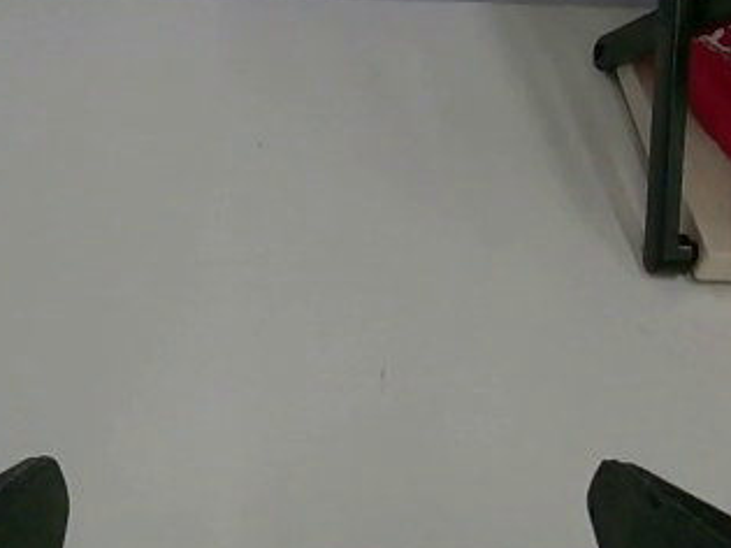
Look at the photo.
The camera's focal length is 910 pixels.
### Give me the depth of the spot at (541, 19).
about 0.77 m

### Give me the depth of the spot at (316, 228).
about 0.59 m

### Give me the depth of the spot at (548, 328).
about 0.55 m

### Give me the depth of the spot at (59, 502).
about 0.14 m

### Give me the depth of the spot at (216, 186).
about 0.60 m

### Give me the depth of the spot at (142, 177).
about 0.60 m

